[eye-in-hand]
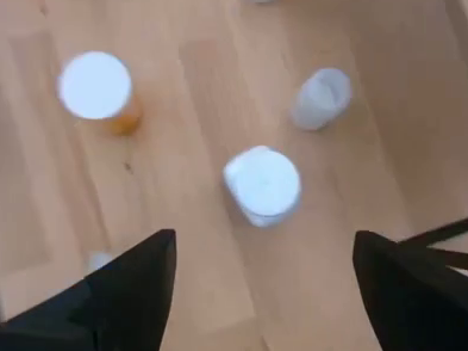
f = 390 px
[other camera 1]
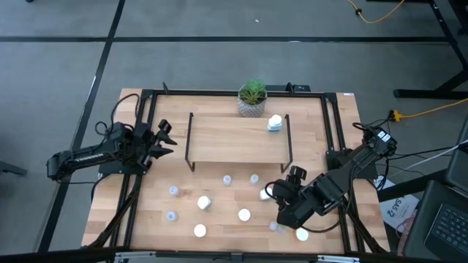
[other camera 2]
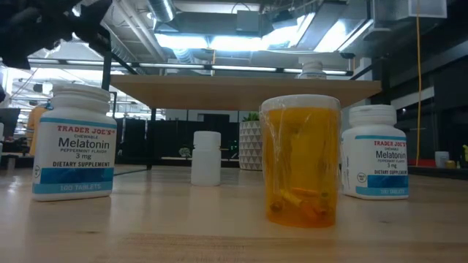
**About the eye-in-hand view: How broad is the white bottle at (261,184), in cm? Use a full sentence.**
A gripper closing on the white bottle at (261,184) needs an opening of about 4.1 centimeters.

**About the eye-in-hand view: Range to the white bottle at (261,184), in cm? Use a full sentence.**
Seen from the camera, the white bottle at (261,184) lies at a depth of 22.9 centimeters.

